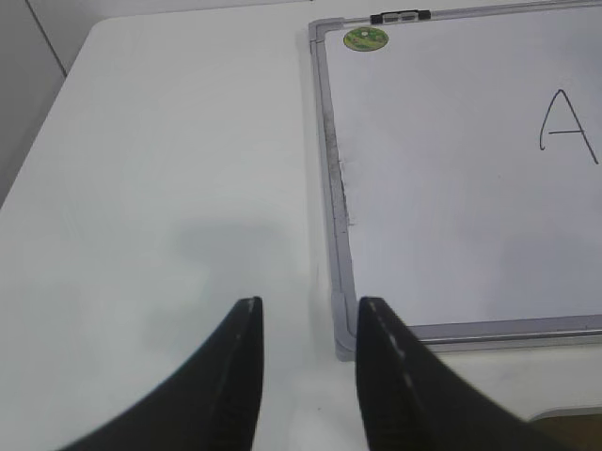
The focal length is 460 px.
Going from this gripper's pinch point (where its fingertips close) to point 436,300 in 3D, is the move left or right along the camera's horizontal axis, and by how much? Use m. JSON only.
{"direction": "right", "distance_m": 0.101}

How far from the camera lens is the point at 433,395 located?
7.5cm

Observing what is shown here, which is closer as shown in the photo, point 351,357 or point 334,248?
point 351,357

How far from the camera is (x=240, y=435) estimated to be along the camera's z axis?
8.5 cm

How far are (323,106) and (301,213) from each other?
151 millimetres

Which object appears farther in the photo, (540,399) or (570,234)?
(570,234)

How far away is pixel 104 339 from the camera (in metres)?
0.358

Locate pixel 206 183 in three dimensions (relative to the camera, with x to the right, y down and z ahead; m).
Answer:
(-0.093, -0.026, 0.455)

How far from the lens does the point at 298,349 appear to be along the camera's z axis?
0.340 meters

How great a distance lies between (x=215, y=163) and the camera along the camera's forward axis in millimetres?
471

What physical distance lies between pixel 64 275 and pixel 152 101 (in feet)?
0.781

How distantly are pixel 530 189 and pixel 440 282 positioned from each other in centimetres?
13.1

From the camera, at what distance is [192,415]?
68mm

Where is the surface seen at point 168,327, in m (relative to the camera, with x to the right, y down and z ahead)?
(-0.102, 0.091, 0.360)

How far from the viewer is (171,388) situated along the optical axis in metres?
0.076

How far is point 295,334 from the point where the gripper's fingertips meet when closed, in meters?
0.235

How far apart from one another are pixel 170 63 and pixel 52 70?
0.835ft

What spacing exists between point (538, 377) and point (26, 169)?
50.5cm

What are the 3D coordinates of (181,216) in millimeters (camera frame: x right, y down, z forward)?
(-112, 6, 431)

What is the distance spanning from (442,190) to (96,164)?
13.72 inches

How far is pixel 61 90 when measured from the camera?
575 millimetres

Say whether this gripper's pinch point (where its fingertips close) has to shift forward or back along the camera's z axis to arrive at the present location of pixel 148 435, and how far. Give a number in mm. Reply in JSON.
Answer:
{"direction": "back", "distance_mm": 57}

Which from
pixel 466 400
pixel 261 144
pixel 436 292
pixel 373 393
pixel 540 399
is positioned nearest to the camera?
pixel 466 400

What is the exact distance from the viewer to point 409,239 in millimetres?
390

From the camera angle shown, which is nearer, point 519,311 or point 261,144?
point 519,311

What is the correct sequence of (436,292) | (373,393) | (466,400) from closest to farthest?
(466,400) < (373,393) < (436,292)

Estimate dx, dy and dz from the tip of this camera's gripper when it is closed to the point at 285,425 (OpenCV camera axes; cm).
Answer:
(-1.3, 10.7, 18.9)
